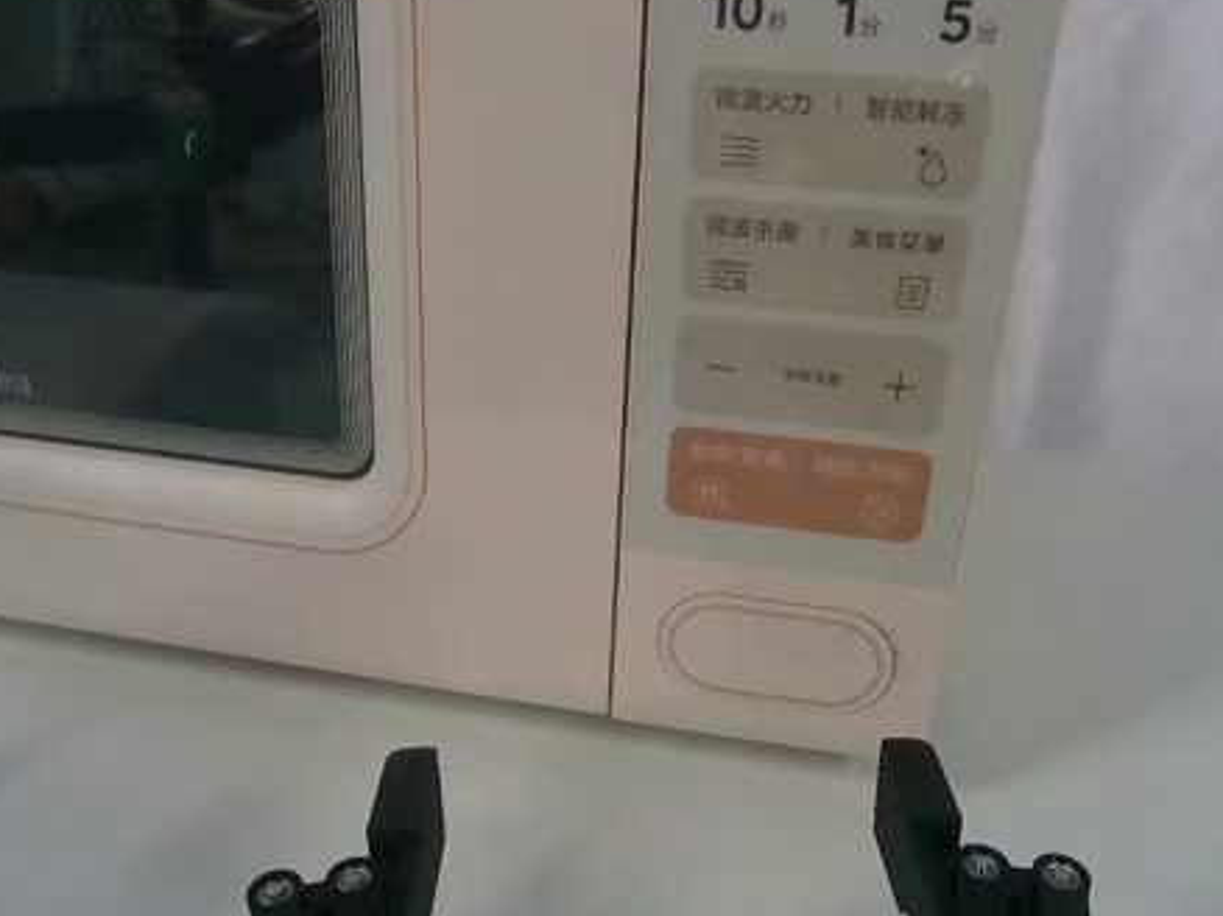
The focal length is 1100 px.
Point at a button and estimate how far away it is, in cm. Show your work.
Position in the image: (755, 649)
Opposite edges: (659, 638), (895, 666)
Size in pixels = sqrt((895 - 659)^2 + (666 - 638)^2) = 238 px
True size: about 5.7 cm
Distance from the camera = focal length * true size / size in pixels = 1100 * 5.7 / 238 = 26.3 cm
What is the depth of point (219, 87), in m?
0.248
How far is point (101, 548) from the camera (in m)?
0.301
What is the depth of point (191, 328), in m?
0.274
